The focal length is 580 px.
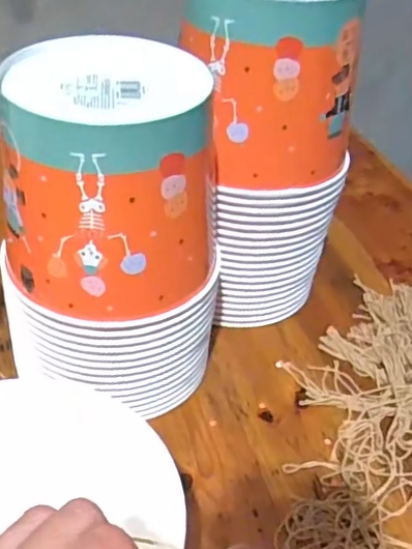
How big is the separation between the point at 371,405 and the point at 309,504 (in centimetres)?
11.4

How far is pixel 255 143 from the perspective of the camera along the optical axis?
0.46 m

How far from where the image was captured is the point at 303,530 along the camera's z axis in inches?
15.80

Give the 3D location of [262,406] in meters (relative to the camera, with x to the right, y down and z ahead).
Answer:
(0.047, 0.111, 0.487)

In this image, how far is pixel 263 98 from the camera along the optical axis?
43.8 centimetres

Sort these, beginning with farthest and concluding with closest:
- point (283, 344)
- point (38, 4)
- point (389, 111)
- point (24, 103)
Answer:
point (389, 111)
point (38, 4)
point (283, 344)
point (24, 103)

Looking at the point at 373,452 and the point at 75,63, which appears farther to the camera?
the point at 373,452

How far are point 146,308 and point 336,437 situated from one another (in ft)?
0.64

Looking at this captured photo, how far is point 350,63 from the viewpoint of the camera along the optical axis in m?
0.45

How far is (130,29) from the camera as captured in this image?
86.4 centimetres

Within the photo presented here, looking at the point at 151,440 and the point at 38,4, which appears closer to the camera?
the point at 151,440

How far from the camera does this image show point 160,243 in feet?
1.21

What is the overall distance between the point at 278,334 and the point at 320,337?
3.9cm

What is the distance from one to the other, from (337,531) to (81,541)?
0.848ft

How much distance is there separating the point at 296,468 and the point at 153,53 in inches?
12.52

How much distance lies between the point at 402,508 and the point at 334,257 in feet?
0.97

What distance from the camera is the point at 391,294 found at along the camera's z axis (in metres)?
0.61

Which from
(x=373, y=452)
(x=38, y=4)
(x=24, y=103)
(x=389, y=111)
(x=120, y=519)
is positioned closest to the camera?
(x=120, y=519)

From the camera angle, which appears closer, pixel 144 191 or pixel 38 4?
pixel 144 191

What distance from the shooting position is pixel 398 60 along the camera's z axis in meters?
1.22

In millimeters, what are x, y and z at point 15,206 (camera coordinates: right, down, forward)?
(-120, -42, 366)

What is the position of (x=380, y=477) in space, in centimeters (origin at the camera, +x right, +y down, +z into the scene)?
(13.2, 15.4, 44.0)

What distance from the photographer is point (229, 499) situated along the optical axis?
1.374ft
